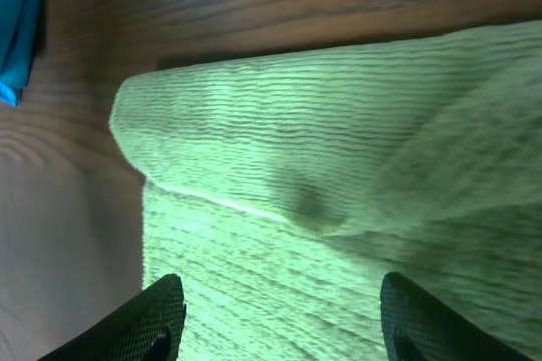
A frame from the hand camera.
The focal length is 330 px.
For alignment with the cloth at column 348, row 163, the direction of travel is right.
The approach-axis offset between the TCP and the cloth at column 348, row 163 is 0.028 m.
To point straight at the cloth at column 348, row 163, the robot's hand shifts in its camera picture up.
